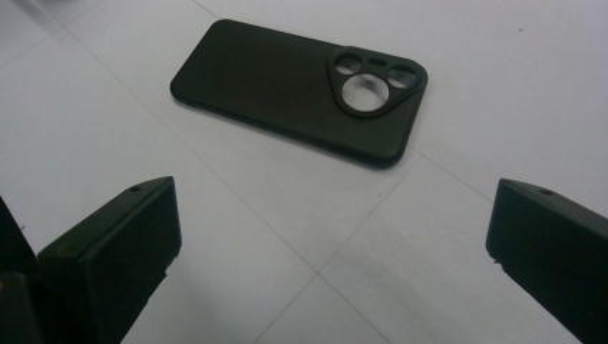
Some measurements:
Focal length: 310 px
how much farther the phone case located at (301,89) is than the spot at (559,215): 13 cm
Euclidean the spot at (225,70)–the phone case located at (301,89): 6 cm
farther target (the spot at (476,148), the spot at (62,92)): the spot at (62,92)
